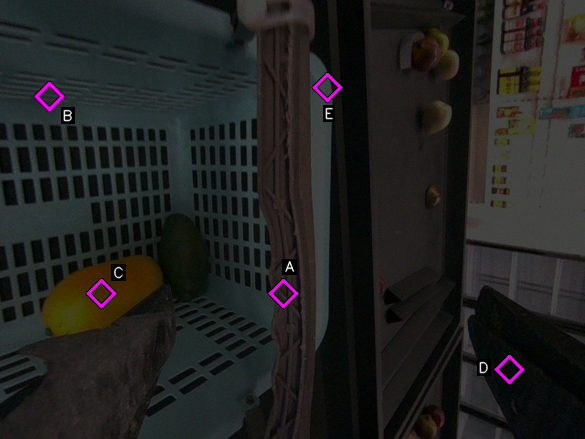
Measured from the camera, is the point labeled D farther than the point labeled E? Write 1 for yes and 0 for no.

0

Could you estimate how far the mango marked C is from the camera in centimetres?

The mango marked C sits about 32.9 cm away.

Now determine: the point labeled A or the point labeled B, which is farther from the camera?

The point labeled B is further.

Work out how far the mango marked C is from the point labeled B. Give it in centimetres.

My estimate is 17.2 cm.

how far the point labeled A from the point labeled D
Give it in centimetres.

My estimate is 7.3 cm.

